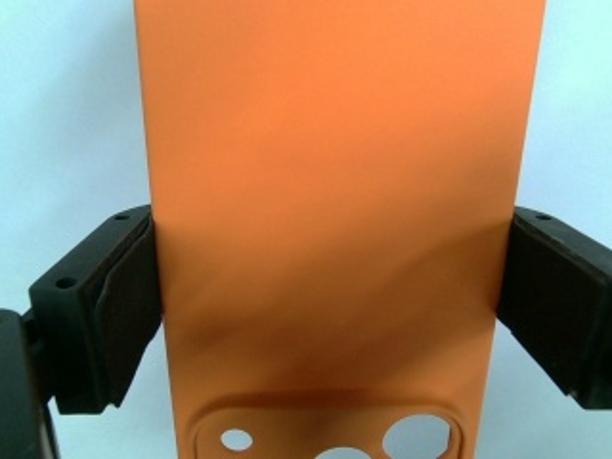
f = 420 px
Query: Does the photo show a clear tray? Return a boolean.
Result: false
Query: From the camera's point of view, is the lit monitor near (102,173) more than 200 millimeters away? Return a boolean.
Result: lit monitor not visible
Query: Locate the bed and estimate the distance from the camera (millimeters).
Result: not in the image
